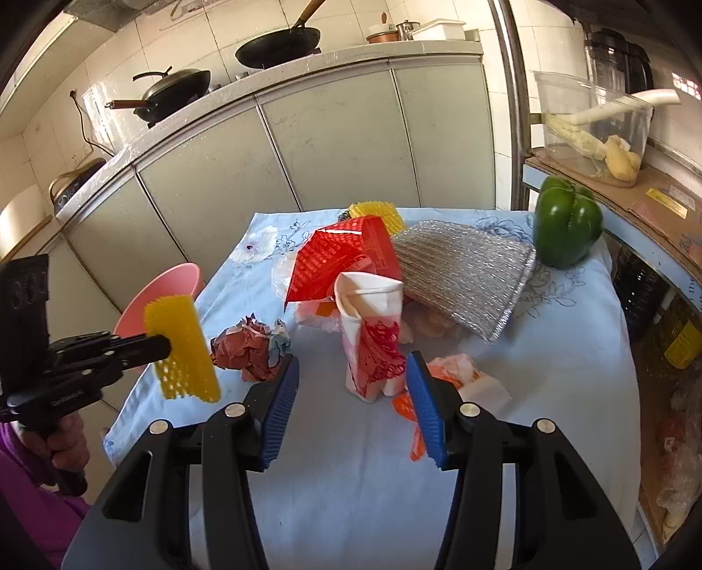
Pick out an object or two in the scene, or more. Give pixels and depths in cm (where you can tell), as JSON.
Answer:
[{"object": "crumpled red wrapper", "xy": [250, 351]}, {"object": "net", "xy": [182, 347]}, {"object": "orange wrapper", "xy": [456, 377]}, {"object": "red-printed paper cup", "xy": [373, 333], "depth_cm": 17.2}]

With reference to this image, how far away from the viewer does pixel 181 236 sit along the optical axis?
689mm

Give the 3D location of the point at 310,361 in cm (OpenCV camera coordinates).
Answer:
(-3.6, 6.3, 22.9)

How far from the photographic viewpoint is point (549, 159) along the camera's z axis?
314 millimetres

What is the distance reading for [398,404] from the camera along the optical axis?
0.548 ft

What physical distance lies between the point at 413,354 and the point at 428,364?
5.7cm

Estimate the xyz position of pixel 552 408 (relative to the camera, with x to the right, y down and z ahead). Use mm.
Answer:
(141, 84, 137)

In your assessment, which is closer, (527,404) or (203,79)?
(527,404)

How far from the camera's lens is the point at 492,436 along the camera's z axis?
62 millimetres

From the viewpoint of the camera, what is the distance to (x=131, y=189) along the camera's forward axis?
0.541 meters

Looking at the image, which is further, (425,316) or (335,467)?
(425,316)

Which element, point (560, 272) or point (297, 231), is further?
point (297, 231)

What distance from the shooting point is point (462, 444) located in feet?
0.210

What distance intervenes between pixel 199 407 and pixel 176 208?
0.652 metres

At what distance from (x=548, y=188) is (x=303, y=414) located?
293 mm

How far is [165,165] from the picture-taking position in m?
0.550

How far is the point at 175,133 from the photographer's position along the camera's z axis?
51.2 cm

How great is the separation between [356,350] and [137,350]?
150mm
